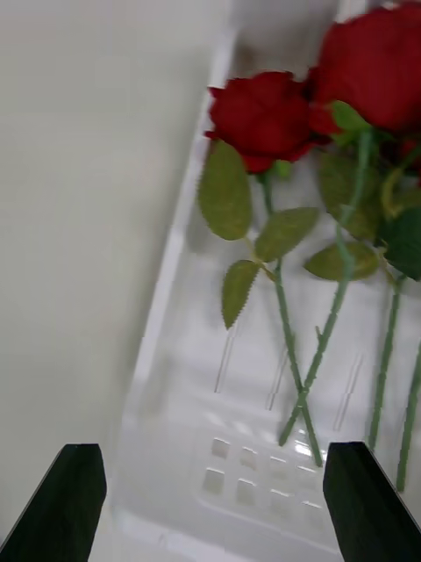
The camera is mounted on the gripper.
how wide would u say the red flowers is
A. 64 millimetres B. 36 millimetres

A

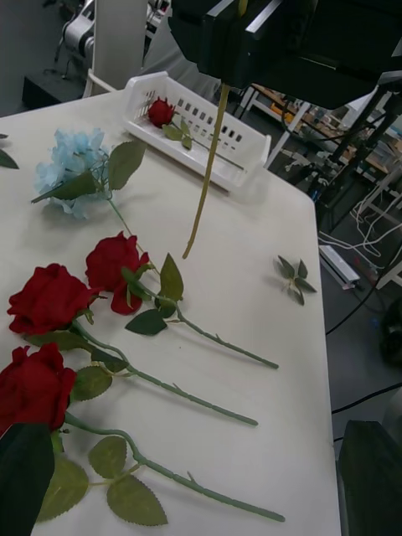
how wide would u say the red rose is
A. 135 millimetres B. 44 millimetres C. 93 millimetres D. 64 millimetres

D

